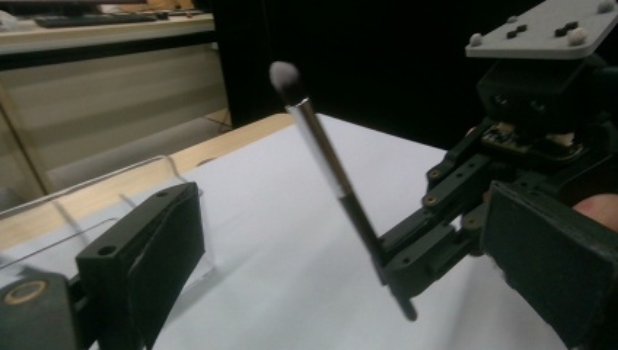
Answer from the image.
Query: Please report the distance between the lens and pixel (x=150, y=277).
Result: Around 6.8 cm.
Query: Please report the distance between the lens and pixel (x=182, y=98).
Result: Around 166.6 cm.
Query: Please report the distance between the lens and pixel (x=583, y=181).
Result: Around 14.0 cm.
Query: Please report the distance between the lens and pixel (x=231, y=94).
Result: Around 141.9 cm.
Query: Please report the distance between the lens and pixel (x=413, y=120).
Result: Around 109.3 cm.
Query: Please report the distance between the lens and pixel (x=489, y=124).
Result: Around 19.1 cm.
